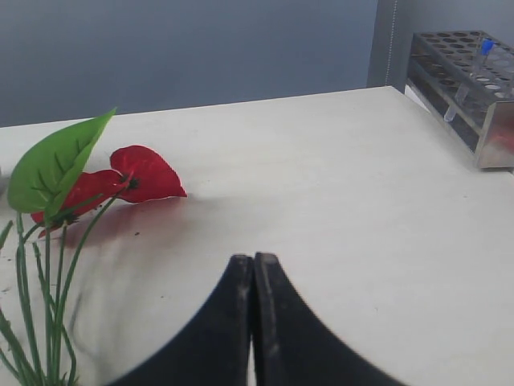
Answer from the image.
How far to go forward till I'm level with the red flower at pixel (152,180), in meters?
0.289m

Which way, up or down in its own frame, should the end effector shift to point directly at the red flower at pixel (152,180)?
down

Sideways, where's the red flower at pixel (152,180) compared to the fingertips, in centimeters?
left: 10.5cm

